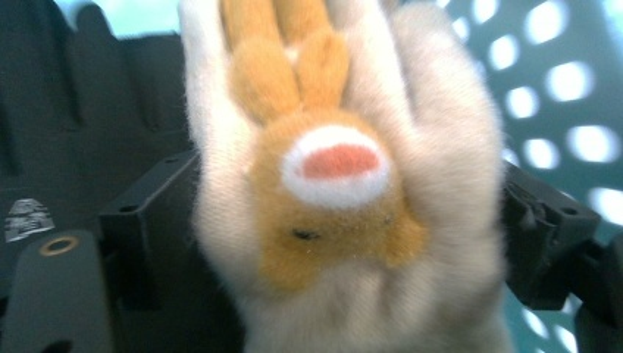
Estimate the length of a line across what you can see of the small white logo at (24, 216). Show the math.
True span: about 1.2 cm
Edge pixels: (19, 201), (30, 233)
Span in pixels = sqrt((30 - 19)^2 + (233 - 201)^2) = 34 px
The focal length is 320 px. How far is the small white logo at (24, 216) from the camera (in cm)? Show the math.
Depth = focal length * true span / span in pixels = 320 * 1.2 / 34 = 11.3 cm
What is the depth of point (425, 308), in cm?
8.0
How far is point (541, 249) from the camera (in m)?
0.072
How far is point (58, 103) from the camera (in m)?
0.113
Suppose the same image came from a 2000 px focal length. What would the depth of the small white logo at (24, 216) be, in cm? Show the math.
Depth = focal length * true span / span in pixels = 2000 * 1.2 / 34 = 70.6 cm
